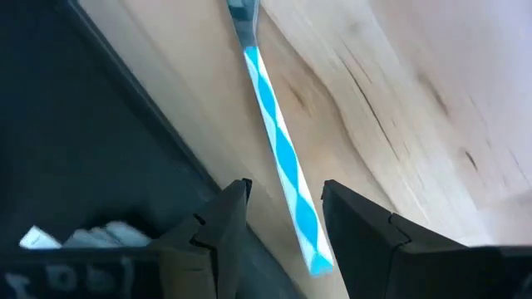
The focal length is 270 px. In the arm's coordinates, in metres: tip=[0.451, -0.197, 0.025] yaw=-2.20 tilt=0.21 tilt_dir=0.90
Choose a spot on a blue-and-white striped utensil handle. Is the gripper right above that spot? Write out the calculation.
Blue-and-white striped utensil handle: at (283, 158)
Spot straight below the gripper: (296, 172)
Offset right in the image ≈ -0.008 m
Offset up in the image ≈ 0.007 m
Image right, in the arm's axes = (cos(yaw), sin(yaw)) = (cos(-2.20), sin(-2.20)) = (-0.589, -0.808)
Image up, in the arm's axes = (-sin(yaw), cos(yaw)) = (0.808, -0.589)
Move = offset right × image right + offset up × image up = -0.008 × (-0.589, -0.808) + 0.007 × (0.808, -0.589) = (0.010, 0.002) m
Target = tip + move = (0.451, -0.197) + (0.010, 0.002) = (0.461, -0.195) m
Distance to move = √(0.010² + 0.002²) = 0.010 m
Lined up (within 0.02 m)? 0.010 < 0.02, so yes
